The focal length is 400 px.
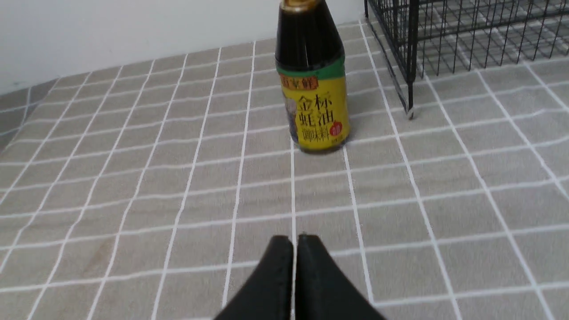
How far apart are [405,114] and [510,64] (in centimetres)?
13.1

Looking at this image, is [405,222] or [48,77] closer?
[405,222]

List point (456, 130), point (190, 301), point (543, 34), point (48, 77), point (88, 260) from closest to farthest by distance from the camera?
point (190, 301)
point (88, 260)
point (456, 130)
point (543, 34)
point (48, 77)

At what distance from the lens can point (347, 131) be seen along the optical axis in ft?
1.192

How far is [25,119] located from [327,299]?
1.835ft

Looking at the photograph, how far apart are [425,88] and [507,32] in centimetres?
14.1

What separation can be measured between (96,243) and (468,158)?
31.3cm

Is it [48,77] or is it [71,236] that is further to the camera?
[48,77]

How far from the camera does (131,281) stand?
29.7 cm

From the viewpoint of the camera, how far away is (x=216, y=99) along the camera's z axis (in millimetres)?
470

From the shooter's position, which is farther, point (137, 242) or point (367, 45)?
point (367, 45)

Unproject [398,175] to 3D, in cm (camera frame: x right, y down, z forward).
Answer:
(9.1, 0.9, 32.9)

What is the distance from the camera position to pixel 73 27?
538mm

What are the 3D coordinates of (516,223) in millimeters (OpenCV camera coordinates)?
(158, 40, 277)

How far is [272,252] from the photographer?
0.102 metres

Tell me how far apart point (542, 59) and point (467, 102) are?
0.344 ft

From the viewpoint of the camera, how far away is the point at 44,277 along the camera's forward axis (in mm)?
314

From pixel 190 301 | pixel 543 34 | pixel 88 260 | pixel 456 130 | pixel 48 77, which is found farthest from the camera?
pixel 48 77

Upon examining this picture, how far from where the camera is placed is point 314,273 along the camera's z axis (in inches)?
3.58

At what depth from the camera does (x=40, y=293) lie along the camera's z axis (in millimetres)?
303

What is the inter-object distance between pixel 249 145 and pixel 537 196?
0.244m

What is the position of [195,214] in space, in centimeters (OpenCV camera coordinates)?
(-7.6, 4.2, 33.7)

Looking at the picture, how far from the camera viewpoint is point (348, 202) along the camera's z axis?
316 millimetres
